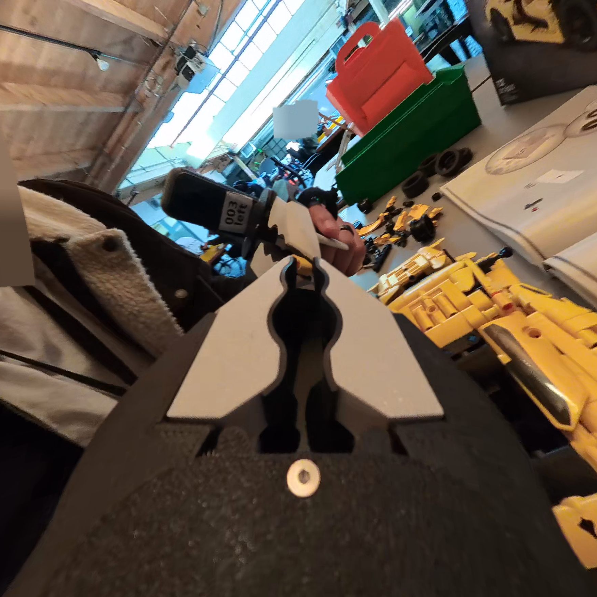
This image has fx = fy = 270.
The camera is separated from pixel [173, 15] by 392.5 centimetres.
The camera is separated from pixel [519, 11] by 33.7 centimetres.
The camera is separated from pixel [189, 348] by 8.4 centimetres.
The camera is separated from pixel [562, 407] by 10.5 centimetres.
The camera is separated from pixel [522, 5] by 32.8 centimetres.
